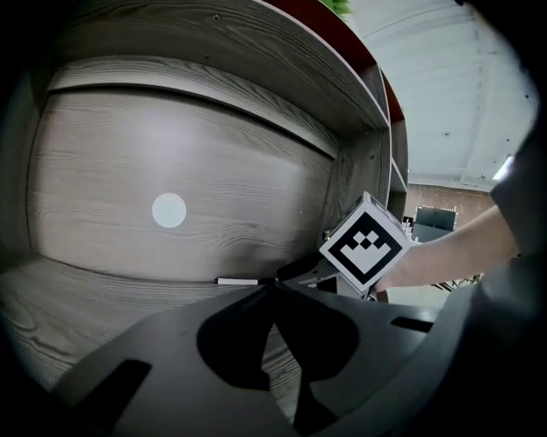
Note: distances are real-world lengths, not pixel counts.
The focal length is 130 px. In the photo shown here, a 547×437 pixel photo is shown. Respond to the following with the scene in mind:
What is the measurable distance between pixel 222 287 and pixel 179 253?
0.085 meters

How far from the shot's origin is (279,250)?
0.258 m

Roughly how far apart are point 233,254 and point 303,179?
0.192 metres

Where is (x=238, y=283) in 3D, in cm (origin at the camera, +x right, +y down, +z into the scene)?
(-5.9, 11.1, 20.7)

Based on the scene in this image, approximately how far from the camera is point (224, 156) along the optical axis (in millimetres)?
177

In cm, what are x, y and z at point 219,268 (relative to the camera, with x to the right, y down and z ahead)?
(-8.9, 8.4, 20.2)

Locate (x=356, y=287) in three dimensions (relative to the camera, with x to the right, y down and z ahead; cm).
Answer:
(8.3, 7.0, 11.3)

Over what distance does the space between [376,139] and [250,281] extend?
13.82 inches

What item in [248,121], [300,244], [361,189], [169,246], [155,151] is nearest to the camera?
[155,151]

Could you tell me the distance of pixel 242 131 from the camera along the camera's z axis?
18.1cm

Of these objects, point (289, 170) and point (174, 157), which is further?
point (289, 170)

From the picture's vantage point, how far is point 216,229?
19.2cm

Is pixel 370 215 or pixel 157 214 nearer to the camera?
pixel 370 215

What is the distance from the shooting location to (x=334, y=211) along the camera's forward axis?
27.4cm

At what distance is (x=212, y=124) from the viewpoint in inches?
6.20

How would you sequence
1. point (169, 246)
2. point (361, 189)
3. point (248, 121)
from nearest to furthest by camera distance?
point (169, 246)
point (248, 121)
point (361, 189)

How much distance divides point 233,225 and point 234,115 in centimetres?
17.4

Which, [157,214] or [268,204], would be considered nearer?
[157,214]

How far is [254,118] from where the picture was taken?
18.4 centimetres

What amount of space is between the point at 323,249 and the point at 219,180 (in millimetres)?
165

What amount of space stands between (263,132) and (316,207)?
186 millimetres

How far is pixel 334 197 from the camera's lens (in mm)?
276

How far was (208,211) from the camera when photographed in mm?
182
